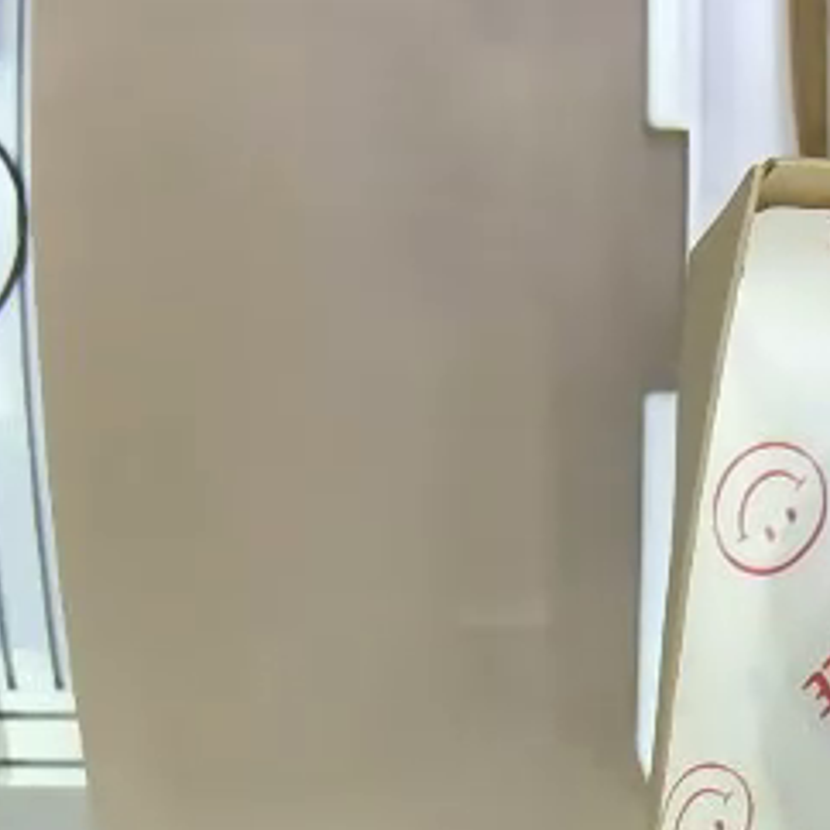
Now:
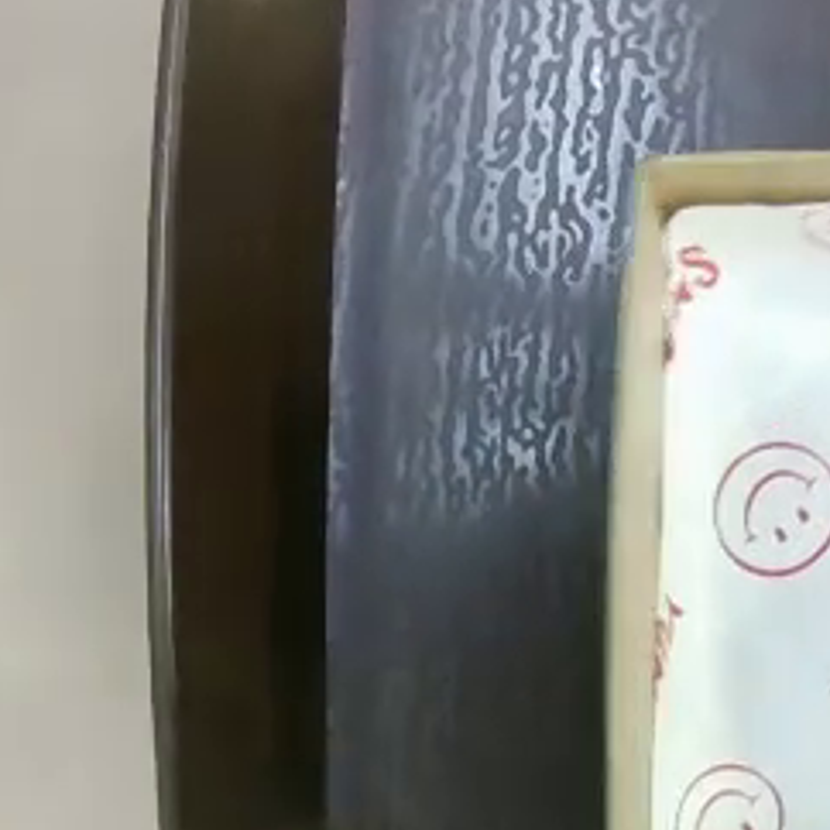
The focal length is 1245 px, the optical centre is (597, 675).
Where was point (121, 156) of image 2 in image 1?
out of view
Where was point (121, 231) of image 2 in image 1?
out of view
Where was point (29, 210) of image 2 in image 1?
out of view
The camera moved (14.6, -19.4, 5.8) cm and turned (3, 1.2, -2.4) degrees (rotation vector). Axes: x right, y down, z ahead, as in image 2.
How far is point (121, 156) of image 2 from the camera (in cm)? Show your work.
Same point in image 1: out of view, so can't triangulate
Estimated depth ~ 34.1 cm
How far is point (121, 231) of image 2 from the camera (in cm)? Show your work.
Same point in image 1: out of view, so can't triangulate
Estimated depth ~ 34.8 cm
